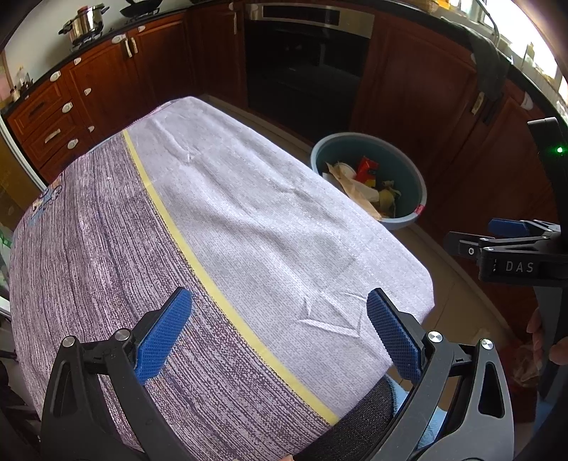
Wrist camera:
How much distance separates the camera from pixel (x=323, y=329)? Answer in centimetres. Say it as you would aloud.
eighteen centimetres

What distance is the round blue-grey plastic trash bin at (x=408, y=166) from the camera at? Answer in centimetres. Say it as you would aloud.
thirty-eight centimetres

Of pixel (x=356, y=382) and pixel (x=163, y=167), which has the smaller depth?
pixel (x=356, y=382)

What's the distance from my viewpoint to pixel (x=291, y=175)? Answer in centimetres. Say it as you would aloud.
twenty-seven centimetres

Estimate the distance between the camera and pixel (x=171, y=121). Answer in centimetres. Say it as you would aloud.
thirty-five centimetres

Between the round blue-grey plastic trash bin at (x=408, y=166) and pixel (x=356, y=382), how far is it? Answer in centimetres. Say it as you would aloud.
forty-one centimetres

What's the as-the-crow-flies distance from pixel (x=155, y=168) to pixel (x=295, y=312)? Answer in centimetres. Say it as you would aloud.
twenty-eight centimetres

what's the gap in depth from pixel (x=295, y=312) to pixel (x=155, y=168)
Answer in centimetres. Say it as you would aloud.
ten centimetres

